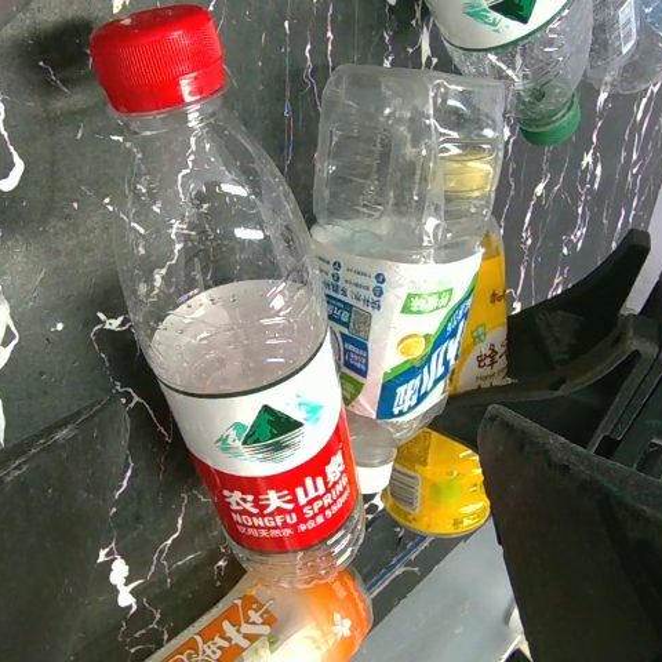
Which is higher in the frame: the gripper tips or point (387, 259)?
Point (387, 259) is higher in the frame.
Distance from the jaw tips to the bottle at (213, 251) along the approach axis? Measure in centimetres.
The bottle at (213, 251): 3.8cm.
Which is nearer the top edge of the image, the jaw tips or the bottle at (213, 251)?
The bottle at (213, 251) is closer to the top edge than the jaw tips.
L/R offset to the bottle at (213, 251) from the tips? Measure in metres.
0.023m to the left, roughly.
